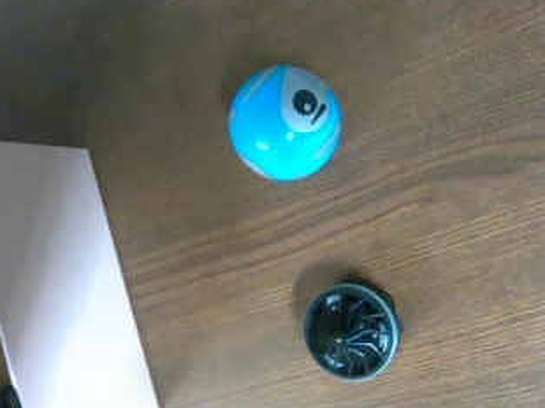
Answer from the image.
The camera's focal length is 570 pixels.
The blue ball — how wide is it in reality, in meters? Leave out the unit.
0.06

